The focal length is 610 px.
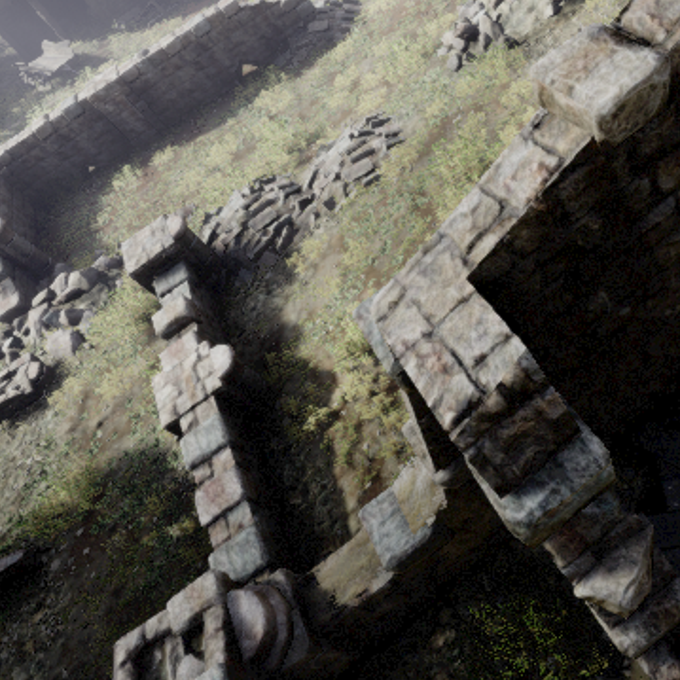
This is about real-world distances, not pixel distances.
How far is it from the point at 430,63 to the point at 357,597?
14054mm

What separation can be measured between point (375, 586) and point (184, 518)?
569 cm

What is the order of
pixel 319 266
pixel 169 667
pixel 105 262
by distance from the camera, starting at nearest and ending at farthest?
pixel 169 667 < pixel 319 266 < pixel 105 262

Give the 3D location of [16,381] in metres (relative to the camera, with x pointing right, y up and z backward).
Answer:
(-7.68, -0.88, -16.47)

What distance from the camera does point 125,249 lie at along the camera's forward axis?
15317 mm

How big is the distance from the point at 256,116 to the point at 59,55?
1695 cm

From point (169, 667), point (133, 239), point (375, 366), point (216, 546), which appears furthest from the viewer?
point (133, 239)

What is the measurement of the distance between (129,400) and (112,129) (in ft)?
40.2

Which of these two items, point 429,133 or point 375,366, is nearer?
point 375,366

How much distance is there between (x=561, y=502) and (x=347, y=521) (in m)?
6.37

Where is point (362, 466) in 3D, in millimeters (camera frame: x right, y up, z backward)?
(458, -2046, -10360)

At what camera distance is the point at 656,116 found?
378 cm

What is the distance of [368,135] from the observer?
15.5m

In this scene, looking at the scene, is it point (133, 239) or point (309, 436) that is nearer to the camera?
point (309, 436)

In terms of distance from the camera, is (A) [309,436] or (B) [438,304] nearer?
(B) [438,304]

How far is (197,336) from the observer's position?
41.3 feet

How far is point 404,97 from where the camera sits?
15987 mm

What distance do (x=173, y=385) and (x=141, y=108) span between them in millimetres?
13940

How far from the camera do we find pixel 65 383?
1628 cm

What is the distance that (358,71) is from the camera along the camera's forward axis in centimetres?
1879

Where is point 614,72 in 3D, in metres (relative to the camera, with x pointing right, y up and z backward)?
(1.81, 1.76, -3.61)

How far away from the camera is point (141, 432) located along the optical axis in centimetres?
1408

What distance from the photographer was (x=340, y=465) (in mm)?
10712
